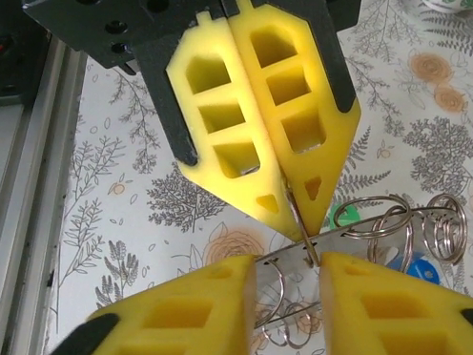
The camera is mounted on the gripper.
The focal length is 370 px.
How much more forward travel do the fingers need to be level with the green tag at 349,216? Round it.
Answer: 14 centimeters along the approach axis.
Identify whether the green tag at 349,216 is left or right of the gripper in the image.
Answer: Right, that's it.
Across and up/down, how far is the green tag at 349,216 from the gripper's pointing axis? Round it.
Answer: Move 5 centimeters right and 9 centimeters down.
